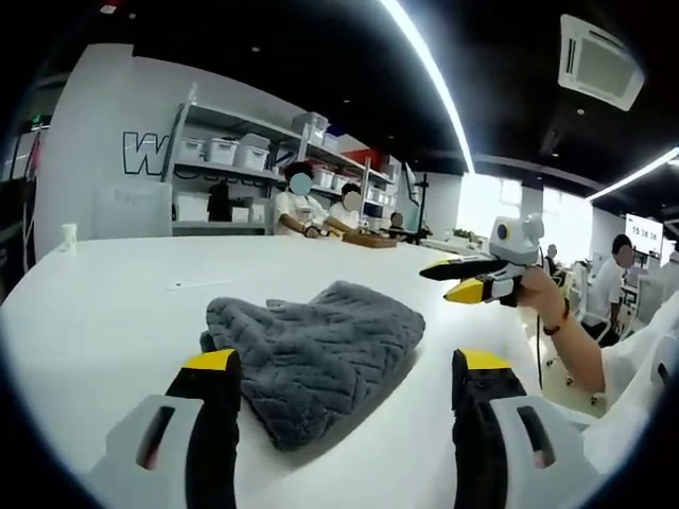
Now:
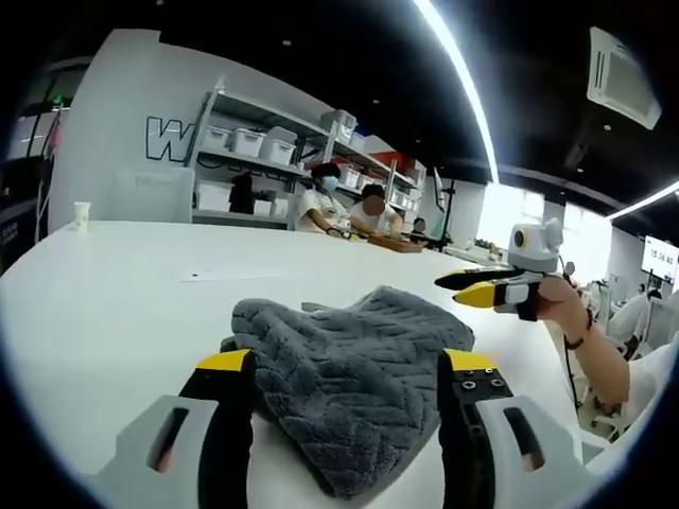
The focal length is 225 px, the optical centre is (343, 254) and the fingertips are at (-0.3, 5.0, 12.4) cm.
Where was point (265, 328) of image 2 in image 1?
[230, 318]
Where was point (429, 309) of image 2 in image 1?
[377, 298]
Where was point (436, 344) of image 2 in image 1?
[376, 327]
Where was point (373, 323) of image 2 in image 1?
[323, 313]
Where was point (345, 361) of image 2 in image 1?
[293, 341]
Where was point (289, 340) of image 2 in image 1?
[248, 327]
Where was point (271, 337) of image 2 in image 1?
[234, 325]
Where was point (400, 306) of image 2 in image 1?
[352, 298]
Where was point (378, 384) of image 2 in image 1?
[317, 359]
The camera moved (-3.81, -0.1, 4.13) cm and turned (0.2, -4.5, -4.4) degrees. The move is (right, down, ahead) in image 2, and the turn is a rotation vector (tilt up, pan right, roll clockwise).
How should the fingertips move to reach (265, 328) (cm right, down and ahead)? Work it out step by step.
Same point in image 1: (230, 318)
Lens distortion: too large to triangulate
Depth ≈ 15.0 cm
Right of the camera ≈ -5.6 cm
Down from the camera ≈ 5.4 cm
From the fingertips = (right, down, depth) - fingertips = (-5.6, 5.4, 15.0) - (-0.3, 5.0, 12.4) = (-5.3, 0.4, 2.6) cm
If I closed now, would that point be between the fingertips? no
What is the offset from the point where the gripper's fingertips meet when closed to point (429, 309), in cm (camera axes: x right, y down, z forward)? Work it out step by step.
Same point in image 1: (377, 298)
Lens distortion: too large to triangulate
Depth ≈ 25.2 cm
Right of the camera ≈ 10.3 cm
Down from the camera ≈ 6.6 cm
From the fingertips = (right, down, depth) - fingertips = (10.3, 6.6, 25.2) - (-0.3, 5.0, 12.4) = (10.6, 1.6, 12.8) cm
If I closed now, would that point be between the fingertips? no
